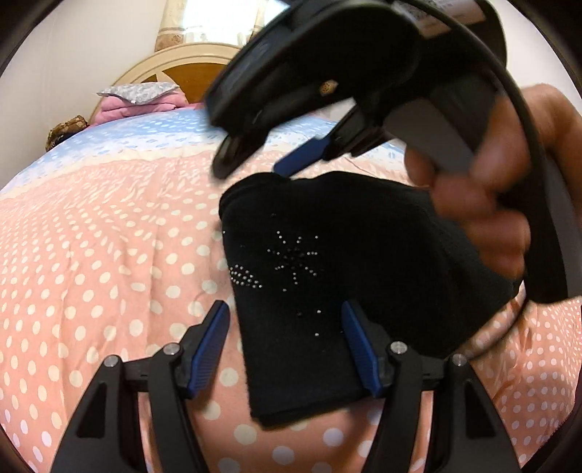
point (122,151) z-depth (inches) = 13.2
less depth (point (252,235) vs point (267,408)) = point (267,408)
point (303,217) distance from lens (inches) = 5.6
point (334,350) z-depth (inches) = 3.7
